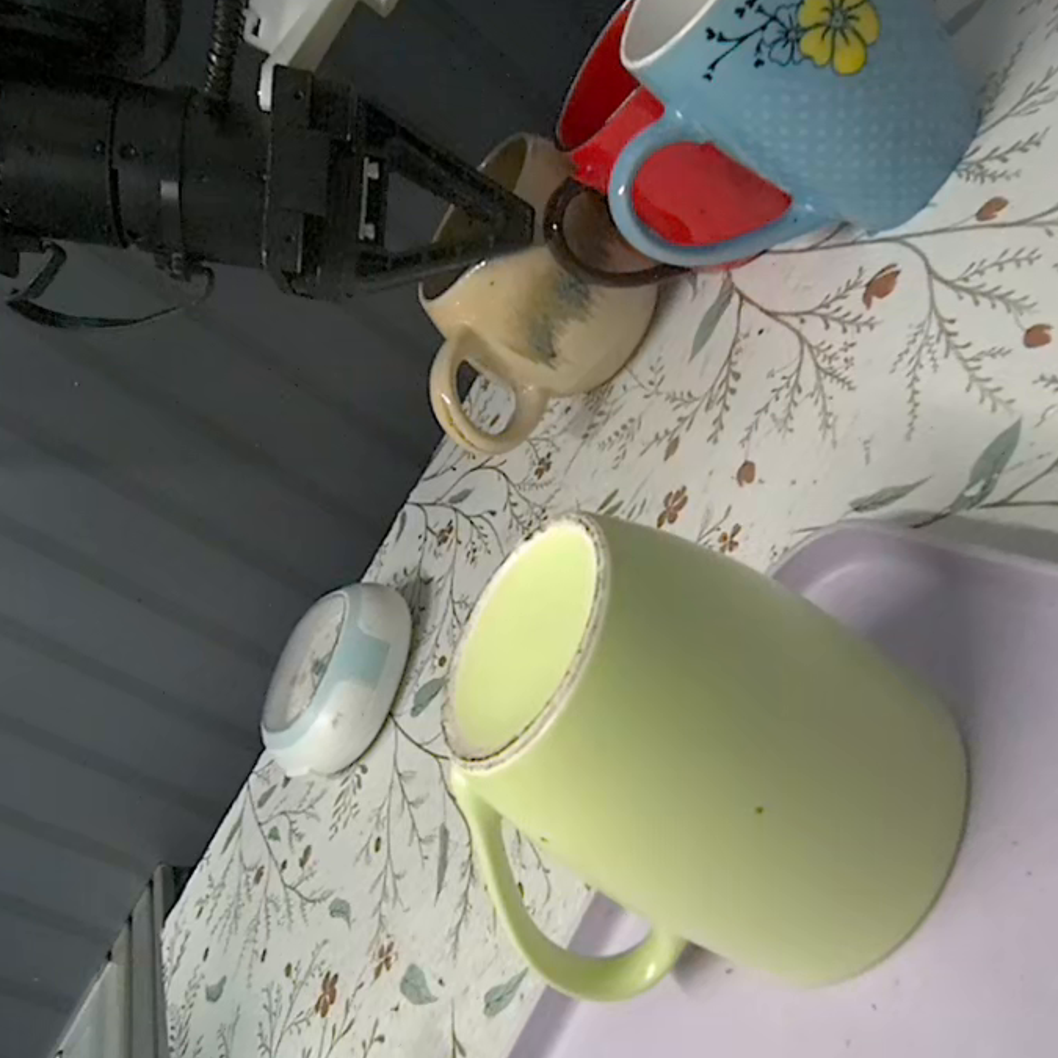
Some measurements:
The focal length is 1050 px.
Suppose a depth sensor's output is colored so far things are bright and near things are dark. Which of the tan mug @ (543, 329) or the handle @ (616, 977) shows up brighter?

the tan mug

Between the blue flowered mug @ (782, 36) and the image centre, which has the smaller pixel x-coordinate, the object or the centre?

the centre

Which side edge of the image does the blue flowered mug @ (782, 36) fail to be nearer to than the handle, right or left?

left

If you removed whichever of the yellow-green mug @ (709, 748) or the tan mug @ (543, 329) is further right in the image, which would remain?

the tan mug

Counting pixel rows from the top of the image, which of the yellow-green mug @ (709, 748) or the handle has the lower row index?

the yellow-green mug

